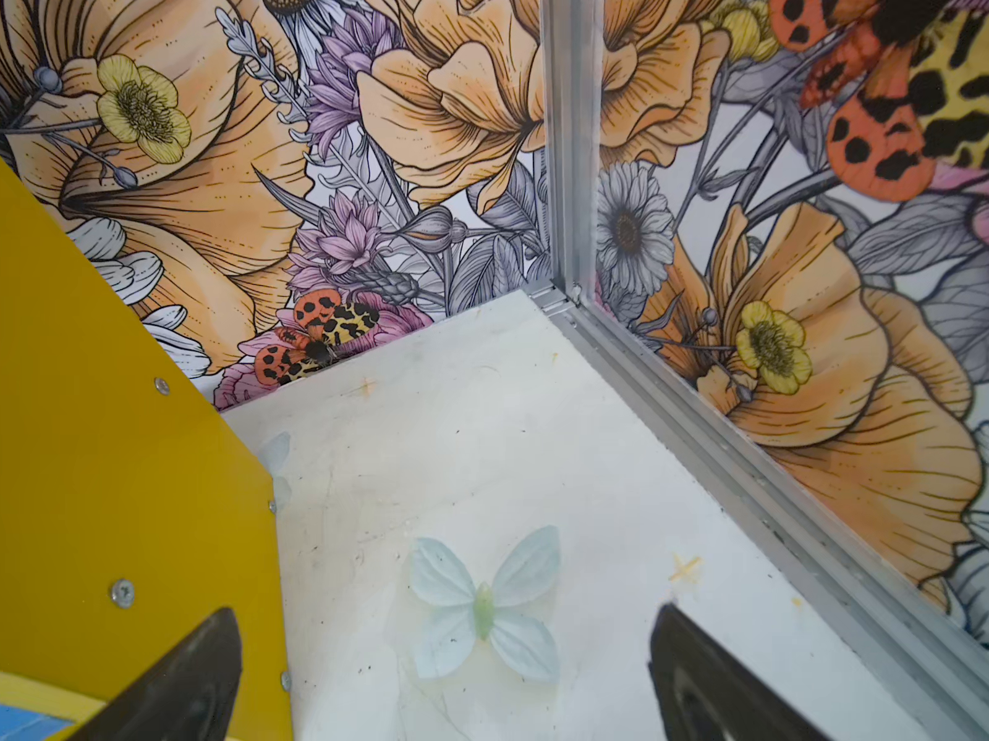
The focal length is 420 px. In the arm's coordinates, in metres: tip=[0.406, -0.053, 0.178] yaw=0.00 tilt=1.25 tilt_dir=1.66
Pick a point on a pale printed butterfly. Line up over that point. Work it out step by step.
Pale printed butterfly: at (484, 606)
Spot straight below the gripper: (523, 738)
Gap right in the image ≈ -0.016 m
Gap up in the image ≈ 0.063 m
Image right, in the arm's axes = (cos(yaw), sin(yaw)) = (cos(0.00), sin(0.00)) = (1.000, 0.000)
Image up, in the arm's axes = (-sin(yaw), cos(yaw)) = (0.000, 1.000)
Move = gap right × image right + gap up × image up = -0.016 × (1.000, 0.000) + 0.063 × (0.000, 1.000) = (-0.016, 0.063) m
Target = tip + move = (0.406, -0.053) + (-0.016, 0.063) = (0.390, 0.010) m
Distance to move = √((-0.016)² + 0.063²) = 0.065 m
Lined up already (within 0.02 m)? 0.065 ≥ 0.02, so no
